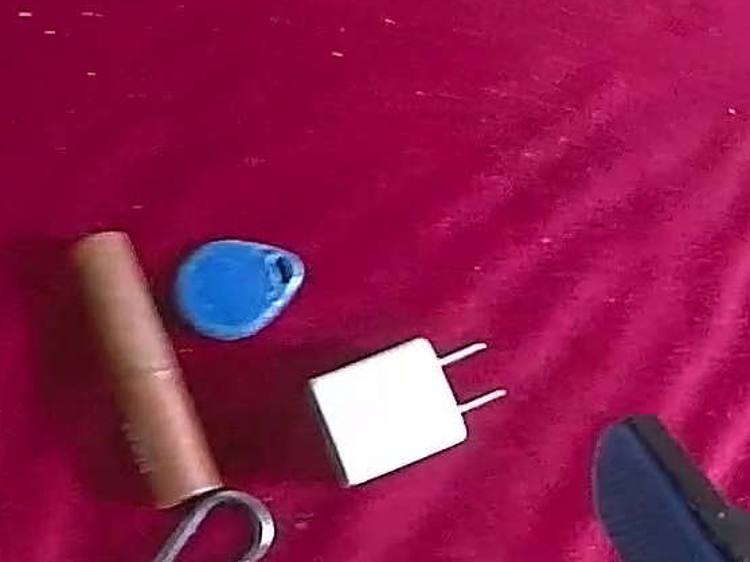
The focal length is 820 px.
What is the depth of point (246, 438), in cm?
20.8
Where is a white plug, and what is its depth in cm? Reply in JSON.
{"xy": [389, 408], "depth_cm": 18.7}
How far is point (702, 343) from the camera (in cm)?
21.7
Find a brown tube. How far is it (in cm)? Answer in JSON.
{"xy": [157, 414], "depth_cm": 19.7}
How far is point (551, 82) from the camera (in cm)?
25.2
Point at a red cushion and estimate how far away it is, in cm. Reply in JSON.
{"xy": [718, 105], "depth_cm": 24.9}
